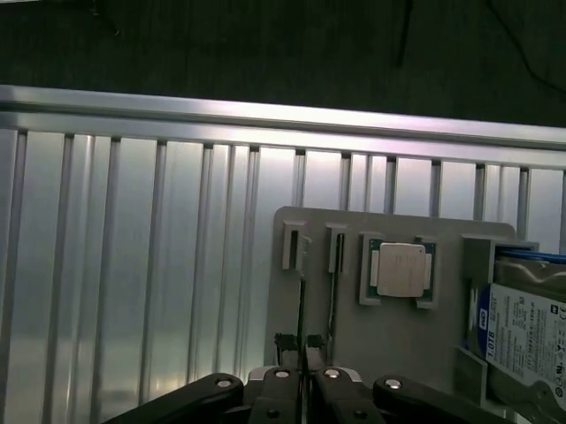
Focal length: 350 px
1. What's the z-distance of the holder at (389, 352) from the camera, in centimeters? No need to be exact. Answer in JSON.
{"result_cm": 29}
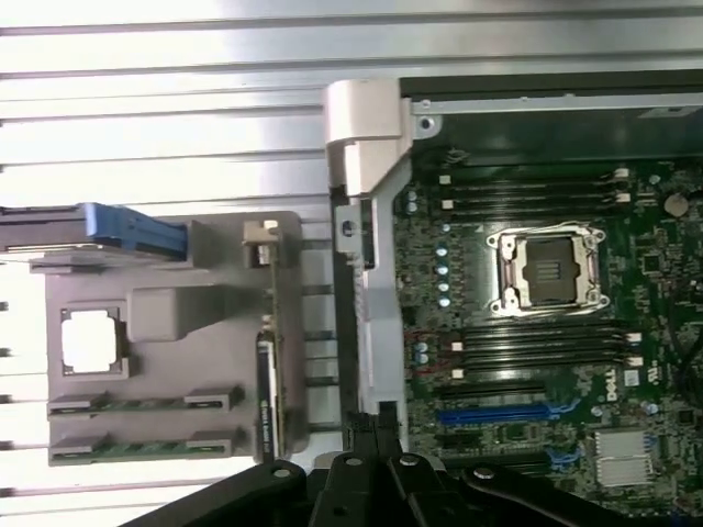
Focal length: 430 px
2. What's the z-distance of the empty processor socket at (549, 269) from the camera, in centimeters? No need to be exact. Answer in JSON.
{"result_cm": 36}
